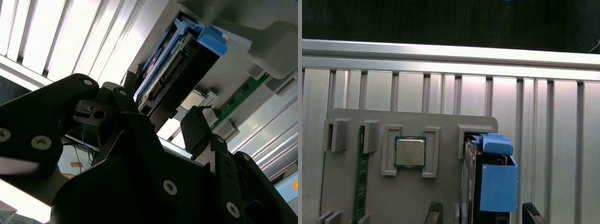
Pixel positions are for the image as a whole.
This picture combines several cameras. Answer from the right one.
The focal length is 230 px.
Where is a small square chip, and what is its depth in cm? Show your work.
Pixel: (410, 152)
Edges: (409, 167), (410, 136)
Apparent size = sqrt((410 - 409)^2 + (167 - 136)^2) = 31 px
Actual size: about 3.5 cm
Depth = focal length * actual size / apparent size = 230 * 3.5 / 31 = 26.0 cm
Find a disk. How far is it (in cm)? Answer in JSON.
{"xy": [497, 183], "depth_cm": 12.9}
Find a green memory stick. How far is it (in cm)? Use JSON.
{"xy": [357, 183], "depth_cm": 25.2}
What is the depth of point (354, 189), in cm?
25.1
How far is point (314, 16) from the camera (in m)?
1.074
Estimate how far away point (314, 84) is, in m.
0.282
